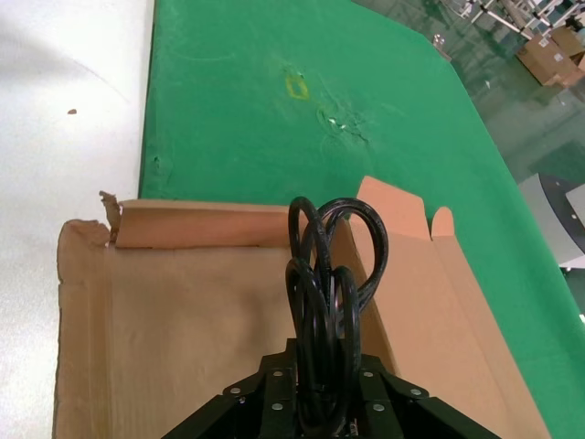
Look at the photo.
How far off is pixel (266, 27) from whoever took this picture, in mm?
Roughly 498mm
The bare box floor at (175, 320) is how far from the camera, in mm?
Roughly 250mm
Need depth of the tape measure at (314, 85) from the camera. Measure in mm.
No tape measure in this image
How far from pixel (292, 187) is pixel (156, 415), in mm?
Roughly 234mm
